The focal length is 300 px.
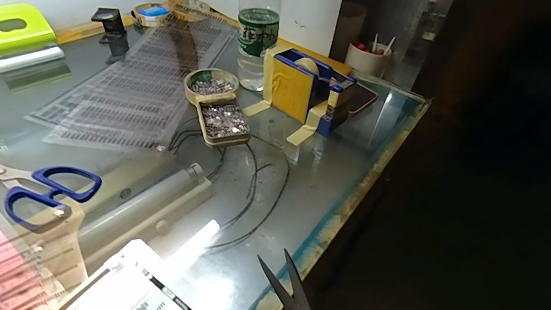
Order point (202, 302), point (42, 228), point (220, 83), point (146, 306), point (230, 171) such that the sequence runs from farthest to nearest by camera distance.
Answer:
point (230, 171)
point (220, 83)
point (202, 302)
point (42, 228)
point (146, 306)

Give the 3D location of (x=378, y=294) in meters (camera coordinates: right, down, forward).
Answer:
(0.364, 0.494, 1.068)

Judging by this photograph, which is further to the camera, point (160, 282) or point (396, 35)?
point (396, 35)

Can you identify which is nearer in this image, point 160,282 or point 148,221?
point 160,282

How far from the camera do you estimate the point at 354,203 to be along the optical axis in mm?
362

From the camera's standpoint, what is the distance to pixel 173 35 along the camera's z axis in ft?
2.064

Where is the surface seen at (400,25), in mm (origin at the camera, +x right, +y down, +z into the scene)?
(248, -255, 594)

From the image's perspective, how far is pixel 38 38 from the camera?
510mm

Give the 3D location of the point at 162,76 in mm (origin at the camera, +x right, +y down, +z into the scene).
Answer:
(-195, -136, 519)

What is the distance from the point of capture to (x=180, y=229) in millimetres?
502

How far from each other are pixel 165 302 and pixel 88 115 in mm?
298

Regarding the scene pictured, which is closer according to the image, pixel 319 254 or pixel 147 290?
pixel 147 290

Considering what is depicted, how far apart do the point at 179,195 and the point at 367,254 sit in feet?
2.611

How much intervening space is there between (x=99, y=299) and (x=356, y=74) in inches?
21.49

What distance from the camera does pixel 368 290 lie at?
1080mm

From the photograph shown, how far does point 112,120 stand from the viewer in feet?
1.384

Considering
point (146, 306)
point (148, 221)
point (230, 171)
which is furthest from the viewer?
point (230, 171)

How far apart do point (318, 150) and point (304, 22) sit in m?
0.299

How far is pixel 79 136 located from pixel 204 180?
205mm

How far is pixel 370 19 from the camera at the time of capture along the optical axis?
64.5cm

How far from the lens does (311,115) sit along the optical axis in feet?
1.427

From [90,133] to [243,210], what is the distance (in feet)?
0.885

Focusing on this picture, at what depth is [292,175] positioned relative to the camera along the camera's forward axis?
596 mm
